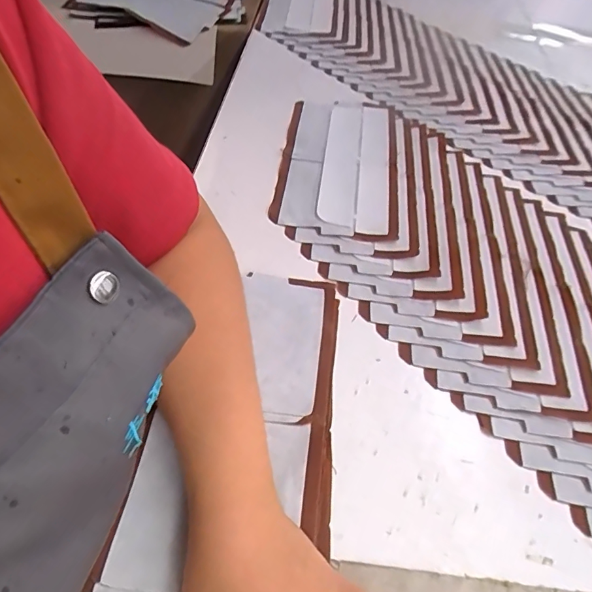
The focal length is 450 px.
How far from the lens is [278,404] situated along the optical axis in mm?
316

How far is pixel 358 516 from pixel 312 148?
0.398 metres

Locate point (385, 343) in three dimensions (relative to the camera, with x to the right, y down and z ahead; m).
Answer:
(0.073, 0.039, 0.366)

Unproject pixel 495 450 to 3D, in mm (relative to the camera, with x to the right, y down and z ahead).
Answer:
(140, 108, 315)

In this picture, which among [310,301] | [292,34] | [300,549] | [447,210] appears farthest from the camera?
[292,34]

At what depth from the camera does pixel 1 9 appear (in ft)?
0.583

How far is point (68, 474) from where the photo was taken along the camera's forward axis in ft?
0.585

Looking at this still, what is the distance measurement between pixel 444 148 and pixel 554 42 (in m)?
0.425

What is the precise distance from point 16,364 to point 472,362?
1.007 ft

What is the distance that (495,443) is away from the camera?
1.043 ft

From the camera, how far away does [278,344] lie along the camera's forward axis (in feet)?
1.127

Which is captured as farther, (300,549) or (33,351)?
(300,549)

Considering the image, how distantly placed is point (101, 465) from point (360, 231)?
0.308m

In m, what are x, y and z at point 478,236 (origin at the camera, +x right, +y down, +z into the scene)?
(0.177, -0.057, 0.437)

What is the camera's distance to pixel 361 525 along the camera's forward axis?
0.920 feet

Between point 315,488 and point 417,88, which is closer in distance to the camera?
point 315,488

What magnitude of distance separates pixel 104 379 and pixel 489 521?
249mm

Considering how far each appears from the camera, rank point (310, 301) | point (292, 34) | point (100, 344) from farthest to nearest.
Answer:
point (292, 34) → point (310, 301) → point (100, 344)

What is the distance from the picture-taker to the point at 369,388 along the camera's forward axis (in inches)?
13.42

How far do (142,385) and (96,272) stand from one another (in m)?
0.056

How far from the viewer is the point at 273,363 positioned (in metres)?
0.333

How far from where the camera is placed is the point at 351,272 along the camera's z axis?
40.8cm

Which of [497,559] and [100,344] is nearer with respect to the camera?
[100,344]
